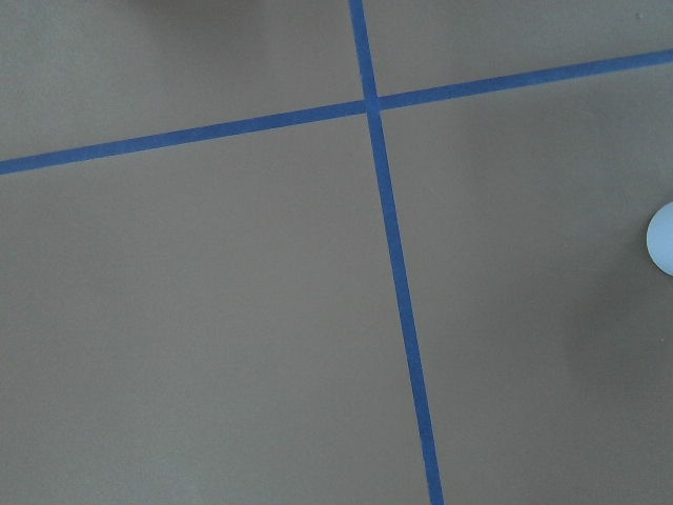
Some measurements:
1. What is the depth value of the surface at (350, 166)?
That's 36.5 centimetres.
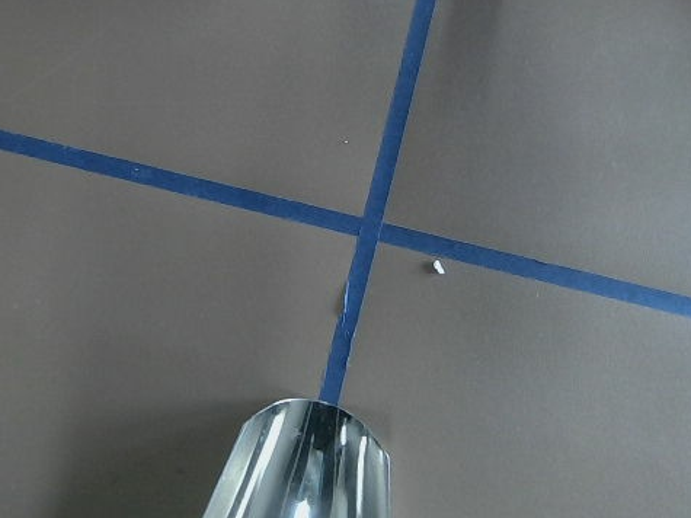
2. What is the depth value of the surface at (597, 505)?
That's 34.0 centimetres.
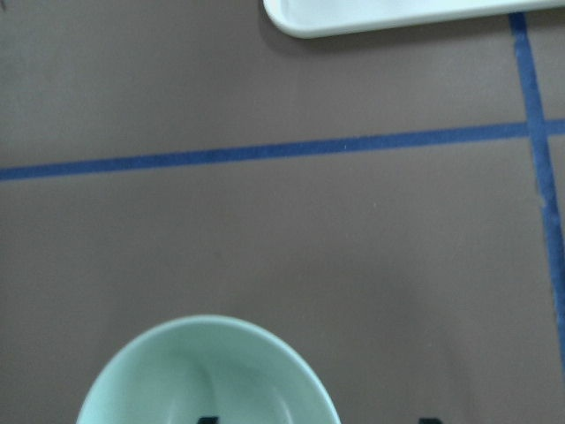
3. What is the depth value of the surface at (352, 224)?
That's 25.2 centimetres.
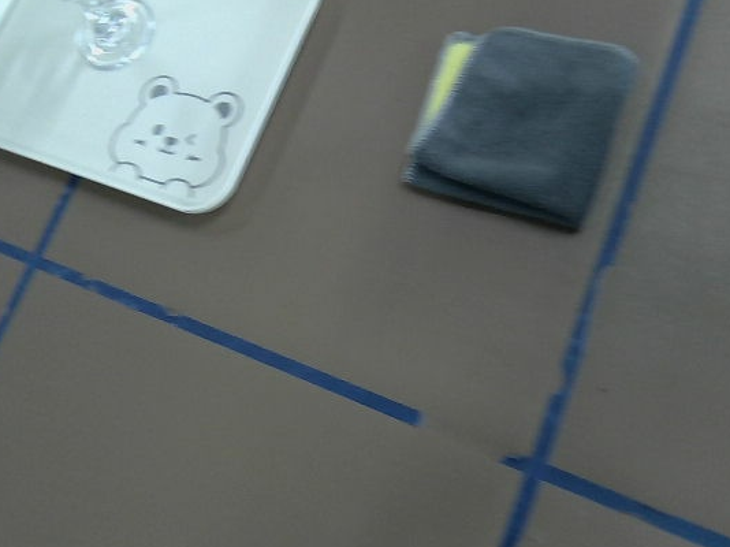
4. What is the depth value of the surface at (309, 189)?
That's 45.7 centimetres.
